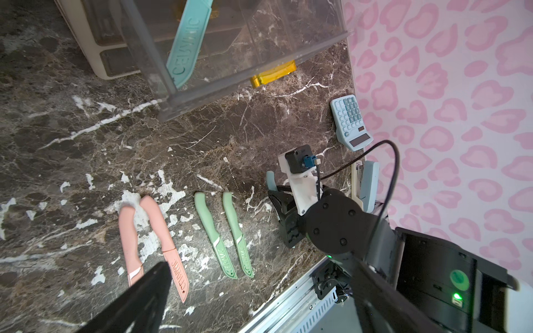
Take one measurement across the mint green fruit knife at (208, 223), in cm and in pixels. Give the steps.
Actual span ≈ 16.4 cm
Endpoints: (196, 192), (230, 277)
Span in the image = √((230 − 196)² + (277 − 192)²) = 92 px
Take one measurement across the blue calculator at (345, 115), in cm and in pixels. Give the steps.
Actual span ≈ 14.8 cm
Endpoints: (338, 98), (359, 149)
Span in the image = √((359 − 338)² + (149 − 98)²) = 55 px
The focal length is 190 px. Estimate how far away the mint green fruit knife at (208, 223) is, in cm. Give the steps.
Distance from the camera = focal length × actual span / span in the image = 190 × 16.4 / 92 = 33.9 cm
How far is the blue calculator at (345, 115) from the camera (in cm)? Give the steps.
Distance from the camera = focal length × actual span / span in the image = 190 × 14.8 / 55 = 51.1 cm
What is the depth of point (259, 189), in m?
0.39
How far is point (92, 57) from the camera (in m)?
0.21
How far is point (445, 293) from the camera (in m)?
0.17
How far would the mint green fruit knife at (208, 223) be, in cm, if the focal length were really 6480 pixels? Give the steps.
Distance from the camera = focal length × actual span / span in the image = 6480 × 16.4 / 92 = 1155.1 cm
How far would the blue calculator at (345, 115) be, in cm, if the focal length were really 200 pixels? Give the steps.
Distance from the camera = focal length × actual span / span in the image = 200 × 14.8 / 55 = 53.8 cm
